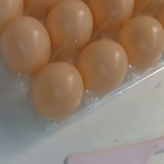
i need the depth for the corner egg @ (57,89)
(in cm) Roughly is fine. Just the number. 28
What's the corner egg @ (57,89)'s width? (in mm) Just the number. 47
